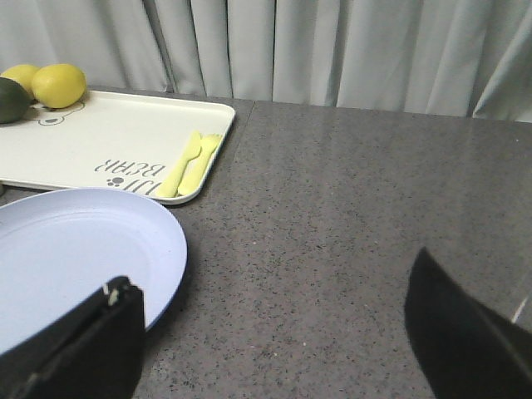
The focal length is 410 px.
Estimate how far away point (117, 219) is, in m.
0.435
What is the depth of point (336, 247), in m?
0.424
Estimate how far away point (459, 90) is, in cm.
66.4
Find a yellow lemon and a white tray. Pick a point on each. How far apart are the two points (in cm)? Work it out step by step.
Yellow lemon: at (58, 83), depth ≈ 62.4 cm
White tray: at (115, 140), depth ≈ 58.3 cm
Offset in the image plane ≈ 13.5 cm
Depth offset = 62.4 − 58.3 = 4.1 cm
Total distance = √(offset in the image plane² + depth offset²) = √(13.5² + 4.1²) = 14.1 cm
